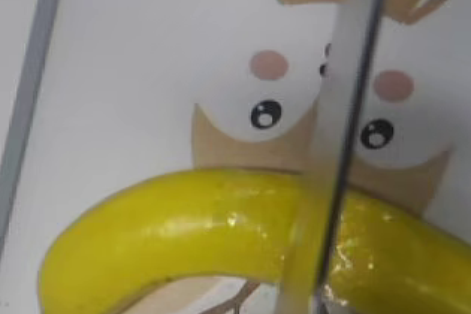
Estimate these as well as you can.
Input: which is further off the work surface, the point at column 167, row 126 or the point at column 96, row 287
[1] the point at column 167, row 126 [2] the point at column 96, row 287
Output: 2
